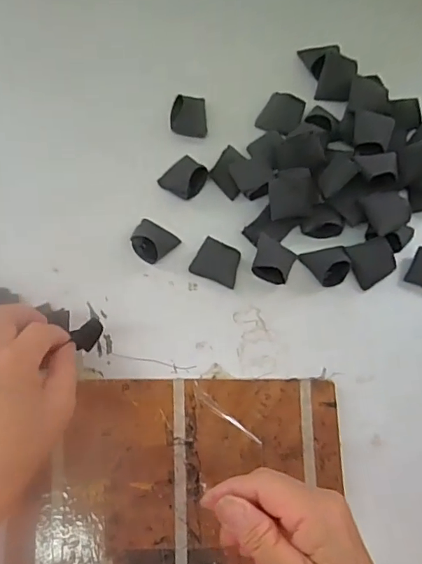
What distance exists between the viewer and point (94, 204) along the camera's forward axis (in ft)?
1.559

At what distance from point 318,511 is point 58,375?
17.8 centimetres

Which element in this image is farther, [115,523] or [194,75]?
[194,75]

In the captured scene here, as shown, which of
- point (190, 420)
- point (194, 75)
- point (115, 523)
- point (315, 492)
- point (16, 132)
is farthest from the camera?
point (194, 75)

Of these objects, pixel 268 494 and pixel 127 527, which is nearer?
pixel 268 494

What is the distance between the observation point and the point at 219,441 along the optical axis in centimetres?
39.2

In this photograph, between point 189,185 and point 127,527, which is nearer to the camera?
point 127,527

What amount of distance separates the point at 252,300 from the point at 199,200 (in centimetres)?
11.1

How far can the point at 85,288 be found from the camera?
0.439m

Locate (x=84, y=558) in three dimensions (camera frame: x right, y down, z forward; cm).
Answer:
(-9.7, 21.4, 34.5)

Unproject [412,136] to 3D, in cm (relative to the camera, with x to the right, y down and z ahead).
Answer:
(19.5, -13.8, 52.7)

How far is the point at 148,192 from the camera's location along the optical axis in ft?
1.579

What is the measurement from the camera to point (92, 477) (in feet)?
1.204

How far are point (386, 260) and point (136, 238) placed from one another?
23.0cm

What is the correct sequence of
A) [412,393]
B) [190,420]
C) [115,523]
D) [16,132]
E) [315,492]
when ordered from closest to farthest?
[315,492]
[115,523]
[190,420]
[412,393]
[16,132]

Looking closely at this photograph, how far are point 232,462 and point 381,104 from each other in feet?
1.236

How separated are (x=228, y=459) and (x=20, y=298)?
0.230 m

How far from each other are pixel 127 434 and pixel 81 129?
314 mm

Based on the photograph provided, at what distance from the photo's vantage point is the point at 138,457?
0.379 meters

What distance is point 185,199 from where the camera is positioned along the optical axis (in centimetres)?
47.9

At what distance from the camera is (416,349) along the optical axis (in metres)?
0.463

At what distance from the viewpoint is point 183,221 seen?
1.551 feet

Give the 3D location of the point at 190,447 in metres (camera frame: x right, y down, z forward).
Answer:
(-0.016, 0.137, 0.388)
